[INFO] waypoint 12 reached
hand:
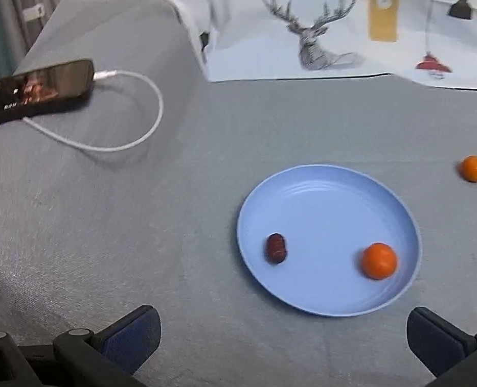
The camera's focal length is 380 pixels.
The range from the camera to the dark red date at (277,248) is 37.5 cm.
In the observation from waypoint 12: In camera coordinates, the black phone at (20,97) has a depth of 31.4 cm.
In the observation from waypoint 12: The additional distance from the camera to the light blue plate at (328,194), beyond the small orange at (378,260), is 8.0 cm.
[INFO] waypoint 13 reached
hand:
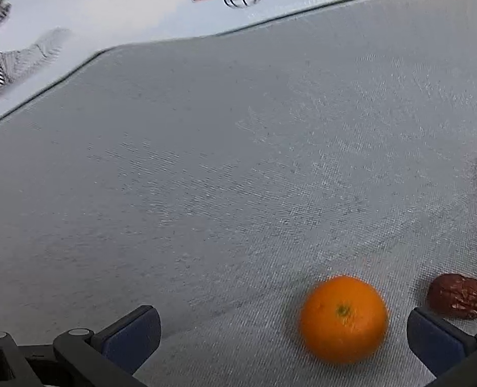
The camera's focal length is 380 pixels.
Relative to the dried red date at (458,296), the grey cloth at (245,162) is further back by 6.3 cm.
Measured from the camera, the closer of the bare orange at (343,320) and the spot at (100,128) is the bare orange at (343,320).
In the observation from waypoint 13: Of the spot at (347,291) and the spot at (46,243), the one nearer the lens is the spot at (347,291).
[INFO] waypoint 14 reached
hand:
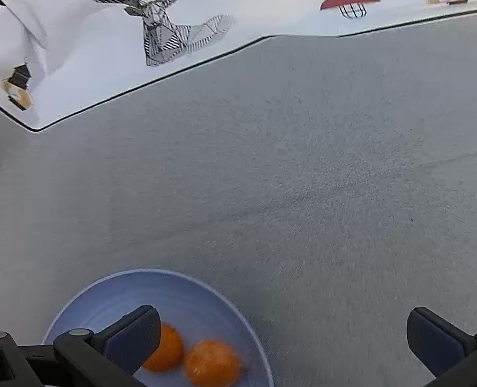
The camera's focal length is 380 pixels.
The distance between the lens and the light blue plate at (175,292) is 27.4 cm.
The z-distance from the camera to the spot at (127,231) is 33.5 cm.
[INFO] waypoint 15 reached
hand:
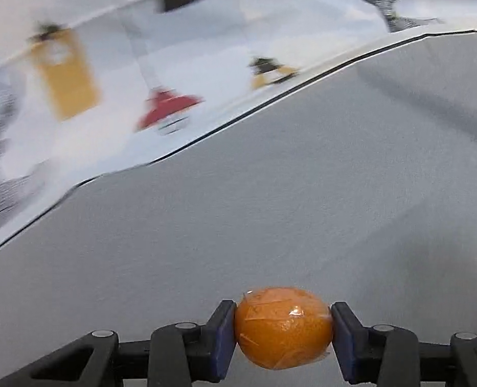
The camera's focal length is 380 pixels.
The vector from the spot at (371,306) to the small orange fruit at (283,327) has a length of 16.6 cm.
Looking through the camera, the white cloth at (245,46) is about 46.7 cm away.
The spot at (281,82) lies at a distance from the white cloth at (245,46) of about 7.7 cm.
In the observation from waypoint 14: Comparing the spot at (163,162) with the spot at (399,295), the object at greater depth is the spot at (163,162).
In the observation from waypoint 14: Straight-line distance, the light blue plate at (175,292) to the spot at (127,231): 9.1 cm.
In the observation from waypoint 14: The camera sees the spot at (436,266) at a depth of 25.5 cm.
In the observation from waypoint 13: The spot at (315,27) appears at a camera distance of 26.3 cm.
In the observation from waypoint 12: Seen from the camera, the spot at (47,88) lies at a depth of 32.2 cm.
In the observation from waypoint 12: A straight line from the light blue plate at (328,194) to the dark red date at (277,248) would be 10.5 cm long.
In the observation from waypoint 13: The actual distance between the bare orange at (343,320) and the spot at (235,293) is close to 5.4 cm.
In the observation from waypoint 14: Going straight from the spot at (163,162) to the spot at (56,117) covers 19.1 cm.
